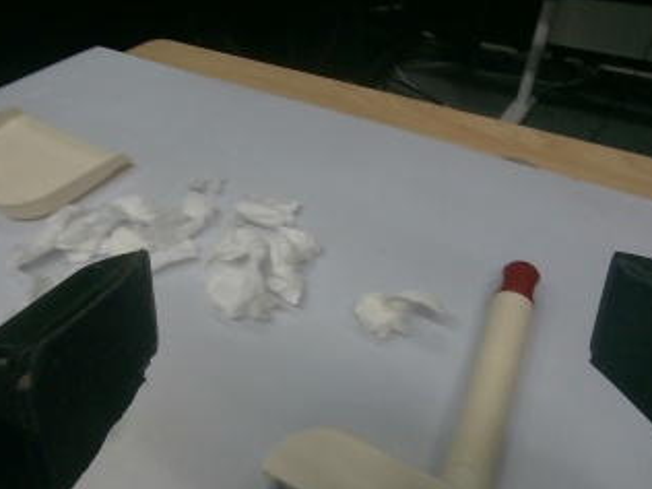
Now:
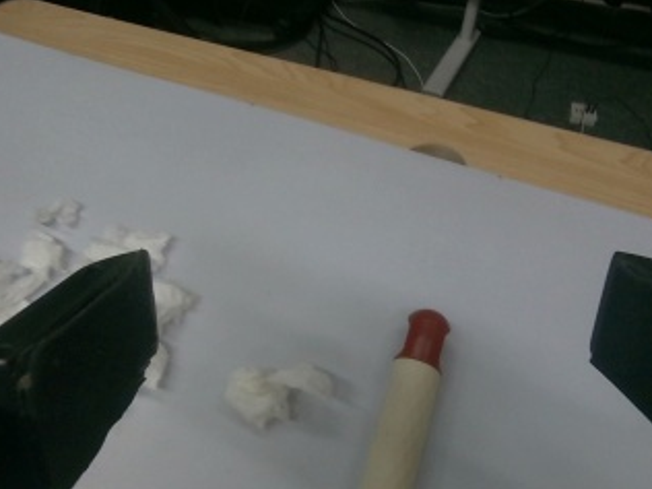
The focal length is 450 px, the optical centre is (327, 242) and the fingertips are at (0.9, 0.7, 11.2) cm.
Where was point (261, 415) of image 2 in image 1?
[384, 326]
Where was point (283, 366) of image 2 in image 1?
[402, 290]
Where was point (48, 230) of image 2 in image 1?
[200, 194]
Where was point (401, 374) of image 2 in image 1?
[503, 302]
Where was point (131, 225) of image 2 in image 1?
[267, 193]
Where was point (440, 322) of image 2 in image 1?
[532, 270]
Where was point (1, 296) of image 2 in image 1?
[170, 233]
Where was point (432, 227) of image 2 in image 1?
[518, 209]
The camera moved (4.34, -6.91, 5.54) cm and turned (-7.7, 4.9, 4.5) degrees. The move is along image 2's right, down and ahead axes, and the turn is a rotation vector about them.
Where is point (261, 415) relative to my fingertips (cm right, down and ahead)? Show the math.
Same point in image 1: (384, 326)
Lens distortion: small
Corrected for the turn = (384, 326) rotated by (7.7, -4.9, -4.5) degrees = (349, 261)
Parallax in y = 261 - 415 = -154 px
Pixels from centre = 261 - 242 = 19 px
Depth = (focal length * move down - pixels from centre * move ahead) / parallax = (450 * (-6.91) - 19 * 5.54) / (-154) = (-3109.5 - 105.26) / (-154) = -3214.76 / (-154) = 20.9 cm
Right of the camera = (x - centre x) * depth / focal length = (261 - 327) * 20.9 / 450 = -3.1 cm
Down from the camera = (y - centre y) * depth / focal length = (415 - 242) * 20.9 / 450 = 8.0 cm
Offset = (right, down, depth) - fingertips = (-3.1, 8.0, 20.9) - (0.9, 0.7, 11.2) = (-4.0, 7.3, 9.7) cm
Is that point where the fingertips would close? no
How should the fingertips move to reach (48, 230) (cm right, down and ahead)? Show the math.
Same point in image 1: (200, 194)
Lens distortion: small
Corrected for the turn = (200, 194) rotated by (7.7, -4.9, -4.5) degrees = (148, 142)
Parallax in x = 148 - 48 = 100 px
Pixels from centre = 148 - 327 = -179 px
Depth = (focal length * move right - pixels from centre * move ahead) / parallax = (450 * 4.34 - (-179) * 5.54) / 100 = (1953 - (-991.66)) / 100 = 2944.66 / 100 = 29.4 cm
Right of the camera ~ -18.4 cm
Down from the camera ~ -0.9 cm
Offset = (right, down, depth) - fingertips = (-18.4, -0.9, 29.4) - (0.9, 0.7, 11.2) = (-19.3, -1.6, 18.2) cm
Is that point where the fingertips would close? no
